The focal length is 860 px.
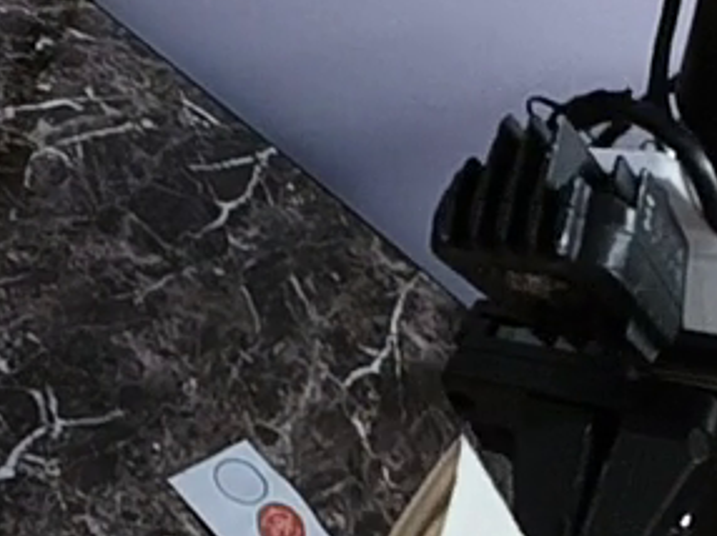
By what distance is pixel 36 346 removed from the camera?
18.47 inches

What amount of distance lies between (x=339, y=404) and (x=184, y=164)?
24.1 cm

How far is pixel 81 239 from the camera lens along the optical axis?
55.4 centimetres

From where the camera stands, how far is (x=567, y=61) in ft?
2.382

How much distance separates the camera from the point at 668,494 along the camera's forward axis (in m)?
0.171

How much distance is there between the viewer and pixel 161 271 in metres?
0.575

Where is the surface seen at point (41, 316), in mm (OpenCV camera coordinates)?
(-187, 27, 485)

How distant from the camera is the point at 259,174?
28.97 inches

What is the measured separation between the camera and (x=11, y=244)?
0.512 metres

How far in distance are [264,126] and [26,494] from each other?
53.8 centimetres

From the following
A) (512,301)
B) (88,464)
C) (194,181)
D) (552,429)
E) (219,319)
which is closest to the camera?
(512,301)

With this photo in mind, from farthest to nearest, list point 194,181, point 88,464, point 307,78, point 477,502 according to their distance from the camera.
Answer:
point 307,78, point 194,181, point 88,464, point 477,502

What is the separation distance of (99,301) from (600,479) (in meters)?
0.405

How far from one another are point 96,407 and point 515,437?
32.6 centimetres

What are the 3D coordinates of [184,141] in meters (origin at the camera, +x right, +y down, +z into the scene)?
(-0.145, -0.107, 0.707)

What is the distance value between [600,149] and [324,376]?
1.539 feet

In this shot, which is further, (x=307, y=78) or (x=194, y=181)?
(x=307, y=78)

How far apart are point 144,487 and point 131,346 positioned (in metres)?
0.101

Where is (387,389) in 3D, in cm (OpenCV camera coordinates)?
(2.1, 8.8, 61.9)

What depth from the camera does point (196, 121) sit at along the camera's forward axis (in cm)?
74.0

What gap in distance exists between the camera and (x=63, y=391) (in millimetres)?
457

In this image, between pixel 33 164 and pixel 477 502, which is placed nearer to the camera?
pixel 477 502
